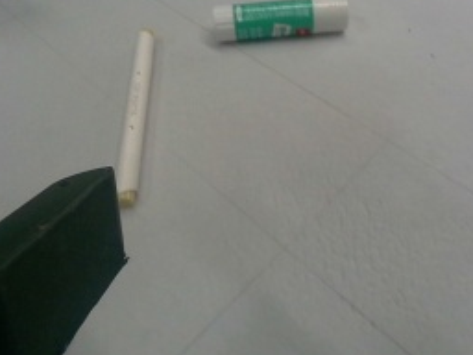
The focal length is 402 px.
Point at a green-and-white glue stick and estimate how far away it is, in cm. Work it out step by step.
Location: (279, 17)
Opposite edges: (209, 25), (349, 13)
Size in pixels = sqrt((349 - 209)**2 + (25 - 13)**2) = 141 px
True size ~ 10.0 cm
Distance = focal length * true size / size in pixels = 402 * 10.0 / 141 = 28.5 cm
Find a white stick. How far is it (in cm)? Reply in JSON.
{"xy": [131, 110], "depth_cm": 24.7}
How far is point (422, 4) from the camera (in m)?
0.321
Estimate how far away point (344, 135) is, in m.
0.244
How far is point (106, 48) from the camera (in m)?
0.302
